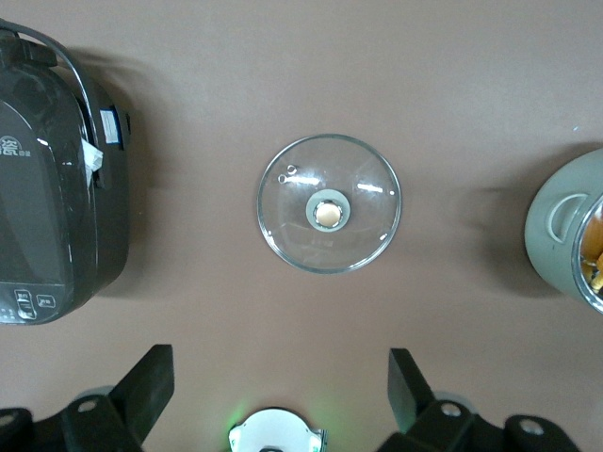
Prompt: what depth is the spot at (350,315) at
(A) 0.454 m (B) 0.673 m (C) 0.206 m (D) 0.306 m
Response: (B) 0.673 m

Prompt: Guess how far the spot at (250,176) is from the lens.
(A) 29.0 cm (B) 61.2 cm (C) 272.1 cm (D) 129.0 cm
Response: (B) 61.2 cm

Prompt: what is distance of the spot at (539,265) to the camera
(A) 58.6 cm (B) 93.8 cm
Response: (A) 58.6 cm

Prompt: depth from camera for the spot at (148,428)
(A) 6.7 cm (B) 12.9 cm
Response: (B) 12.9 cm

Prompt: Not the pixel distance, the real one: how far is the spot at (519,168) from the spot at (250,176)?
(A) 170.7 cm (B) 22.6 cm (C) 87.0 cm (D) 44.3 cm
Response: (D) 44.3 cm

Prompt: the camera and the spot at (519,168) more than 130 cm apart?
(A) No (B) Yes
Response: (A) No

